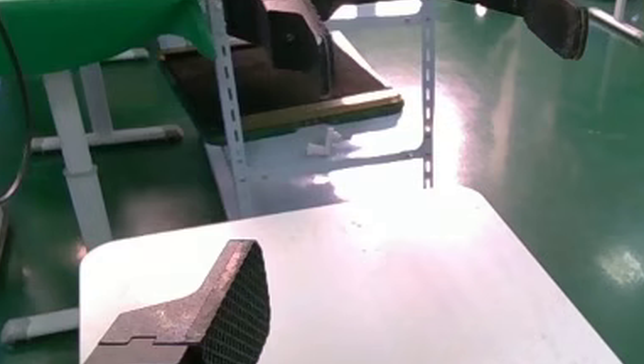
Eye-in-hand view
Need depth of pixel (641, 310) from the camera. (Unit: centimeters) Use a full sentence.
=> In this image, the depth of pixel (641, 310) is roughly 192.9 centimeters.
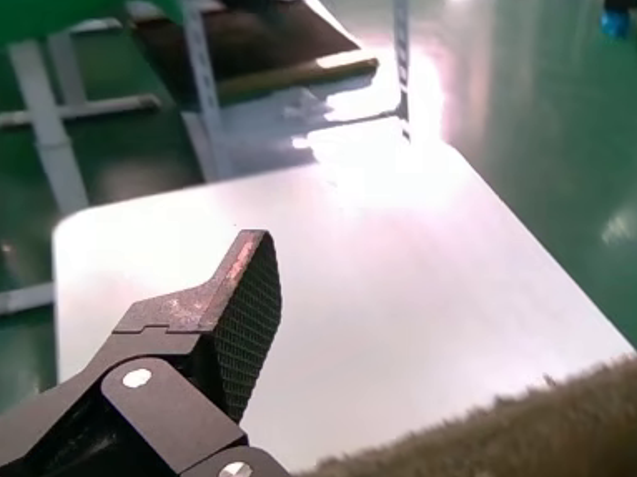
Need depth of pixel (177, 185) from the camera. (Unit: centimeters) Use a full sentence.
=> In this image, the depth of pixel (177, 185) is roughly 225.3 centimeters.
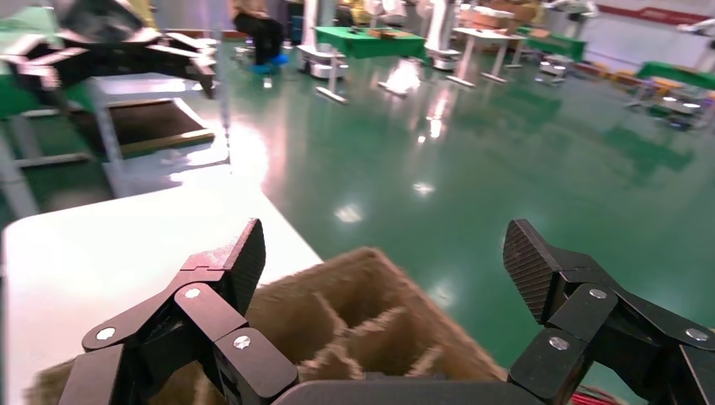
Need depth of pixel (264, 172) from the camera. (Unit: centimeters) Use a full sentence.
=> In this image, the depth of pixel (264, 172) is roughly 264.8 centimeters.
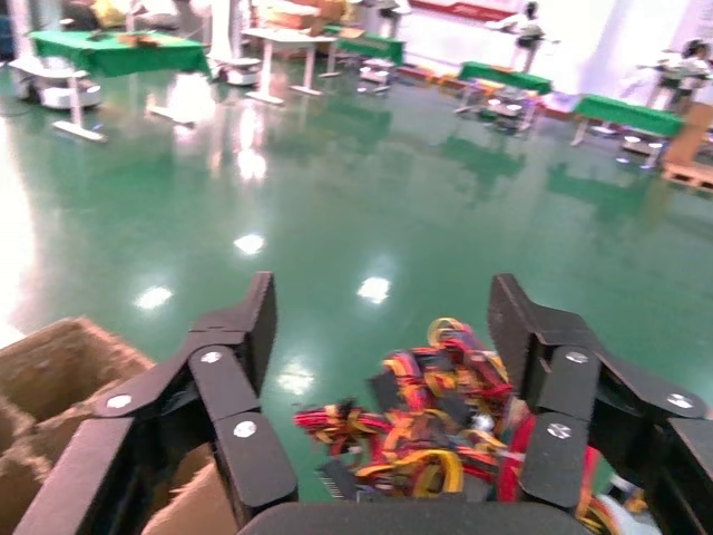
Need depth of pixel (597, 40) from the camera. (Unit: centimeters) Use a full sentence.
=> In this image, the depth of pixel (597, 40) is roughly 737.2 centimeters.
